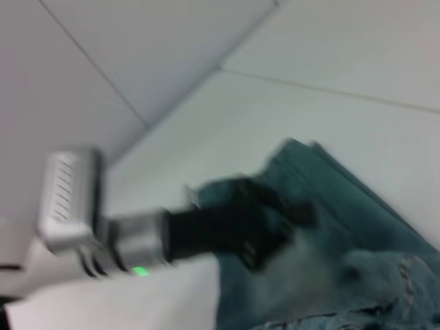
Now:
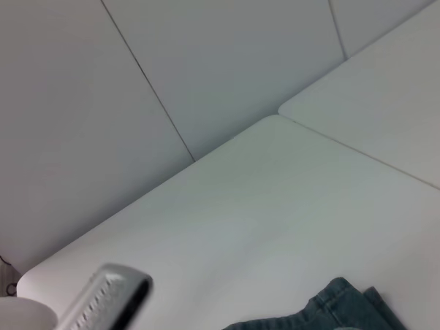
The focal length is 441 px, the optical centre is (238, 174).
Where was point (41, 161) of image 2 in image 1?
[6, 159]
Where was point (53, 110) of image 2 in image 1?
[8, 107]
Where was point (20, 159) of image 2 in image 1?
out of view
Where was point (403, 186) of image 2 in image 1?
[345, 112]
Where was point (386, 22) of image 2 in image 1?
out of view
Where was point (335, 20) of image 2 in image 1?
out of view
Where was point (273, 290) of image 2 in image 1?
hidden
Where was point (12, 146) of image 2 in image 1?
out of view
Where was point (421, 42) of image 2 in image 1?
out of view
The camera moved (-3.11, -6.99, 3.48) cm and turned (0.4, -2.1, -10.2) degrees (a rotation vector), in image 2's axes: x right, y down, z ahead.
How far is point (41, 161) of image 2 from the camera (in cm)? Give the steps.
Match in image 1: (6, 159)
Lens distortion: small
With the camera's turn undone = (6, 159) rotated by (-0.4, 2.1, 10.2) degrees = (32, 124)
Parallax in y = 124 - 161 = -37 px
Pixels from centre = 124 - 174 = -50 px
Depth = (focal length · move down - pixels from centre · move ahead) / parallax = (441 · (-6.99) - (-50) · 3.48) / (-37) = (-3082.59 - (-174)) / (-37) = -2908.59 / (-37) = 78.6 cm
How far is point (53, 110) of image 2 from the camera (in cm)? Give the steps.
Match in image 1: (8, 107)
Lens distortion: small
With the camera's turn undone = (8, 107) rotated by (-0.4, 2.1, 10.2) degrees = (43, 74)
Parallax in y = 74 - 110 = -36 px
Pixels from centre = 74 - 174 = -100 px
Depth = (focal length · move down - pixels from centre · move ahead) / parallax = (441 · (-6.99) - (-100) · 3.48) / (-36) = (-3082.59 - (-348)) / (-36) = -2734.59 / (-36) = 76.0 cm
